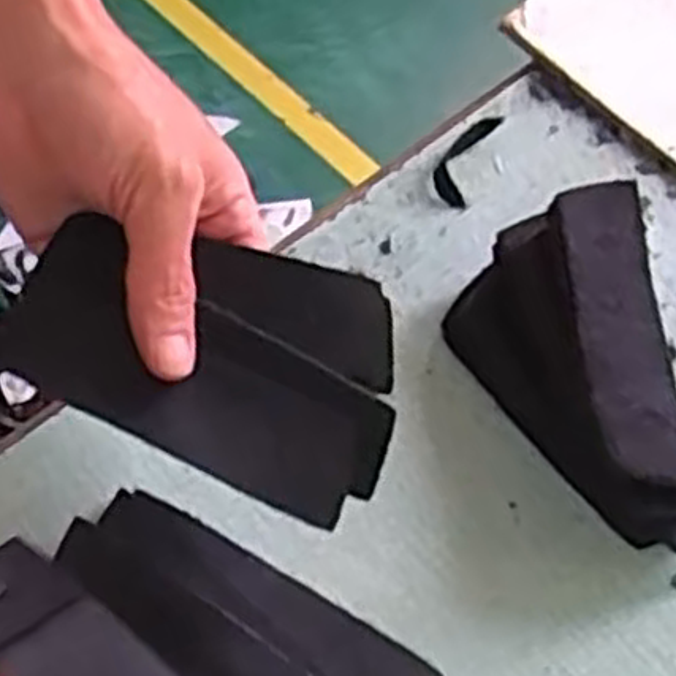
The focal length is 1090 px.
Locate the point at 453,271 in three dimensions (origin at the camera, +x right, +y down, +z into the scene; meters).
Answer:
(0.047, -0.028, 0.469)

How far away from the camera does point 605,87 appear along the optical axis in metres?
0.520

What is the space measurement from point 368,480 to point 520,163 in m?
0.201

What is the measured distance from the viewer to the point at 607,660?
40.5 centimetres

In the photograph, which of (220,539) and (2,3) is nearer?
(2,3)

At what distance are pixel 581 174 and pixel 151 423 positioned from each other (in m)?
0.253

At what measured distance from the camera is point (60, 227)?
14.58 inches

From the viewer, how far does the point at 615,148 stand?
51.3 cm

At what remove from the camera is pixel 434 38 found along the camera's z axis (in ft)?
5.176

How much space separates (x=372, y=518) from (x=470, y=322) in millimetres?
88

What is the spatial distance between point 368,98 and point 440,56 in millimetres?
147

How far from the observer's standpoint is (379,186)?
0.486 metres

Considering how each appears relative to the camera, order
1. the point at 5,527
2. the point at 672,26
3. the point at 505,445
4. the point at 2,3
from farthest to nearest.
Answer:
the point at 672,26 > the point at 505,445 > the point at 5,527 > the point at 2,3

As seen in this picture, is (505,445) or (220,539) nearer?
(220,539)

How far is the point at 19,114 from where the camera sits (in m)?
0.347

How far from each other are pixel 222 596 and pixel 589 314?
16.8 centimetres

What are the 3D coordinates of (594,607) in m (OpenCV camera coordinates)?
(0.092, 0.098, 0.414)

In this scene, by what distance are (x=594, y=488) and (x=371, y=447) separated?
105 millimetres

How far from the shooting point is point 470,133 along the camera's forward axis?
0.502 meters

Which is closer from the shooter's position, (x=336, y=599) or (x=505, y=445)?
(x=336, y=599)

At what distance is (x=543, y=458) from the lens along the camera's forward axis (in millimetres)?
437

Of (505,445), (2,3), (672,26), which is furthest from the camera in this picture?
(672,26)

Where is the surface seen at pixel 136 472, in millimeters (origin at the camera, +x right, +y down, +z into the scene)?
(-76, 51, 404)
